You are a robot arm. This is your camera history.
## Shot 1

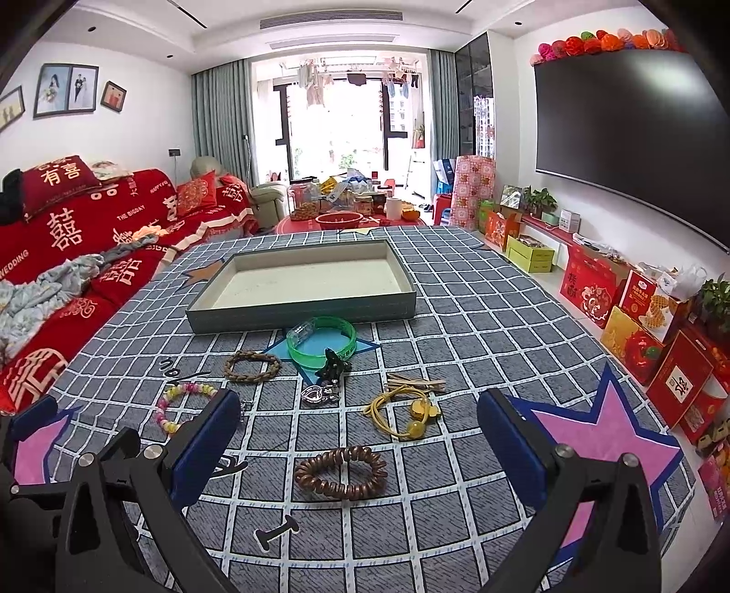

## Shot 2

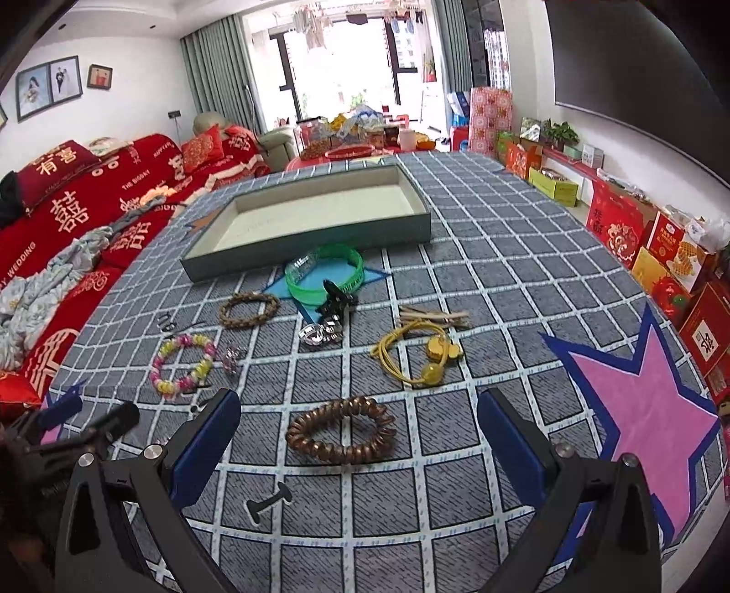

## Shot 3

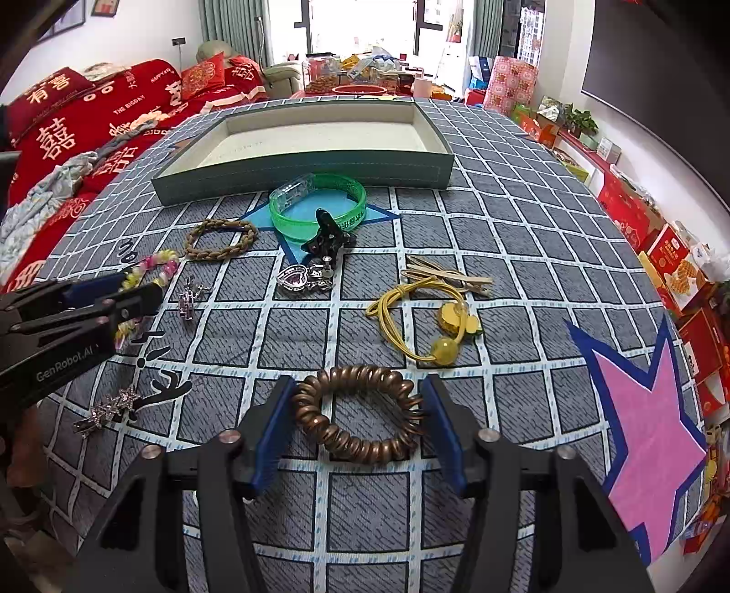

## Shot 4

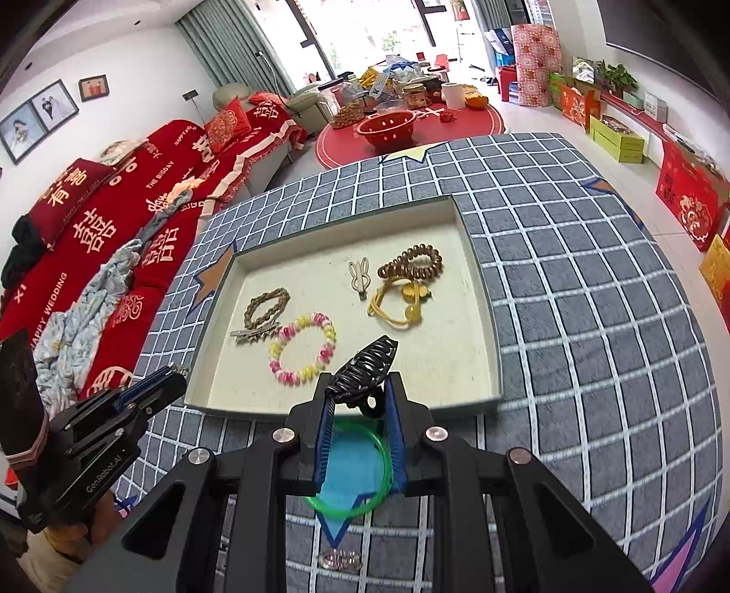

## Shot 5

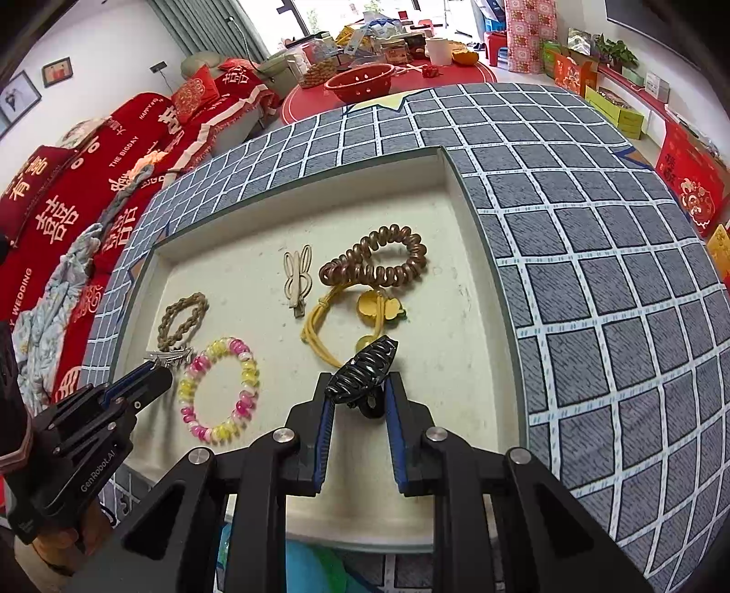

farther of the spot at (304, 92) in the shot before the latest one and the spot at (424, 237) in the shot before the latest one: spot at (304, 92) in the shot before the latest one
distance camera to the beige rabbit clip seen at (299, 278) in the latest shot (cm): 18.0
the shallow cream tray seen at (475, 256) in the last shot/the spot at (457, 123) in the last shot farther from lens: spot at (457, 123) in the last shot
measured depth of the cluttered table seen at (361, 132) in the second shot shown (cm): 122.6
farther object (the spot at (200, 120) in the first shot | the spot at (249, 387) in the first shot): spot at (200, 120) in the first shot
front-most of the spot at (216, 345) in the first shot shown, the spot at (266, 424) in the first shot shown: spot at (266, 424) in the first shot shown
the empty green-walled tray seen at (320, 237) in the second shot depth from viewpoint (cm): 27.4
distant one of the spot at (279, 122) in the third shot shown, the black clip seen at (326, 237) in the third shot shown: spot at (279, 122) in the third shot shown
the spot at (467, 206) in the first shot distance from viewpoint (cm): 248.0
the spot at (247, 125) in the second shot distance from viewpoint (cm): 267.3
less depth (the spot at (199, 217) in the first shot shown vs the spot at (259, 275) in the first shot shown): spot at (259, 275) in the first shot shown
